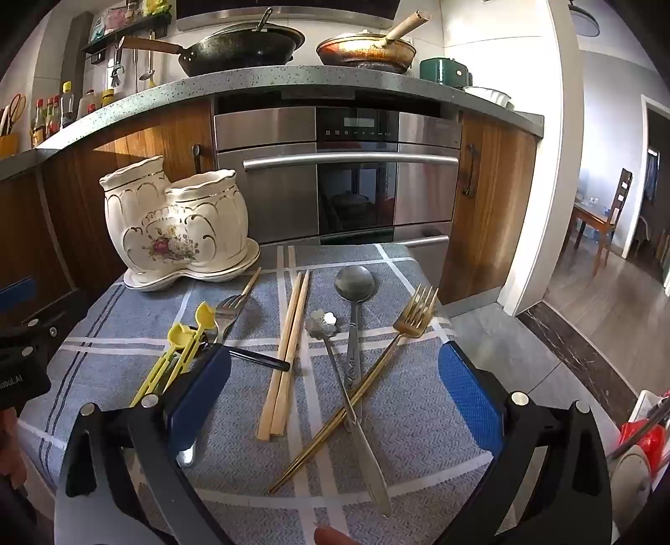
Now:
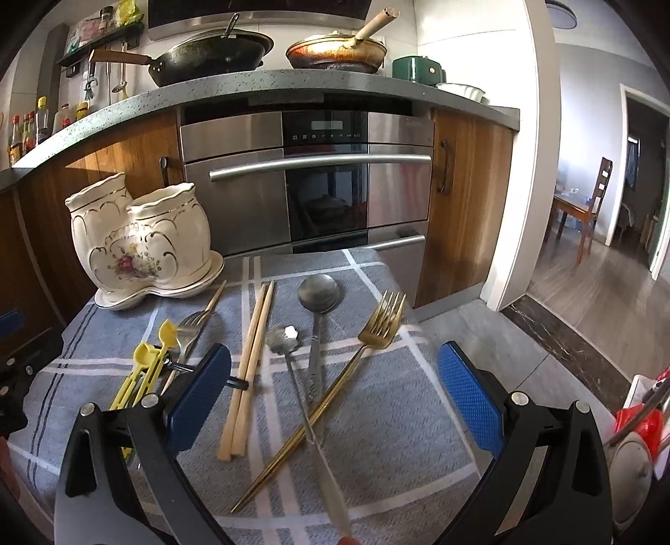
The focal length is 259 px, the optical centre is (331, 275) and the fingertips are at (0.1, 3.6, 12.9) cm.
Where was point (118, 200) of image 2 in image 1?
[156, 182]
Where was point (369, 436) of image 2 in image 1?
[405, 418]
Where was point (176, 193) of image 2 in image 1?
[218, 179]
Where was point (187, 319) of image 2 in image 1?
[224, 302]
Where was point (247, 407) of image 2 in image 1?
[287, 388]
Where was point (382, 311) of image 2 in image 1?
[415, 303]
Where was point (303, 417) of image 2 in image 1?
[344, 398]
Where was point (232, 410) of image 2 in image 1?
[272, 391]
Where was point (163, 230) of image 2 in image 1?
[205, 214]
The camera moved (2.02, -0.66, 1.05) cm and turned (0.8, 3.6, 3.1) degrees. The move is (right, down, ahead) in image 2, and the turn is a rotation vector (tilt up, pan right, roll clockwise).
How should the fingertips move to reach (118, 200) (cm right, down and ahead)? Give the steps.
Match in image 1: (156, 182)
Lens distortion: too large to triangulate
Estimated depth ≈ 19.2 cm
Right of the camera ≈ -22.2 cm
Down from the camera ≈ -7.7 cm
From the fingertips = (right, down, depth) - fingertips = (-22.2, -7.7, 19.2) - (0.1, 3.6, 12.9) = (-22.3, -11.3, 6.3) cm
Between the fingers? no
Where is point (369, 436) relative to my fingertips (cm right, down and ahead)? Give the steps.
Match in image 1: (405, 418)
Lens distortion: too large to triangulate
Estimated depth ≈ 13.5 cm
Right of the camera ≈ 2.4 cm
Down from the camera ≈ 9.9 cm
From the fingertips = (right, down, depth) - fingertips = (2.4, 9.9, 13.5) - (0.1, 3.6, 12.9) = (2.3, 6.3, 0.6) cm
Between the fingers? no
